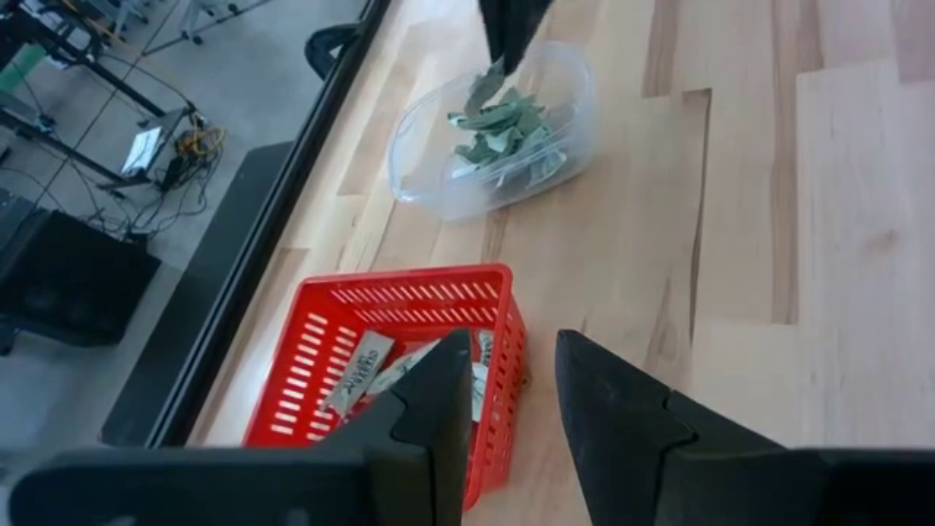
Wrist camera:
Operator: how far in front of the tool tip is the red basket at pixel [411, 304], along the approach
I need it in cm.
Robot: 16.6
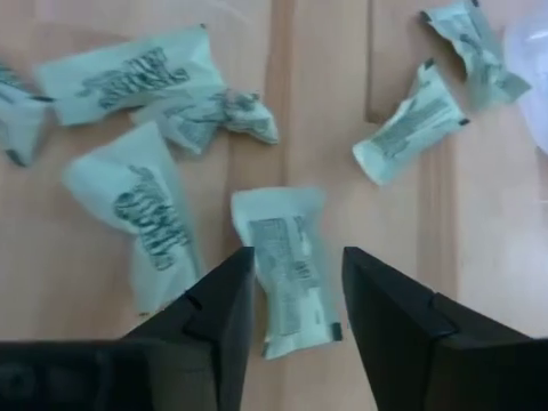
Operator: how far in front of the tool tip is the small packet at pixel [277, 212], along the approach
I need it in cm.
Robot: 3.6
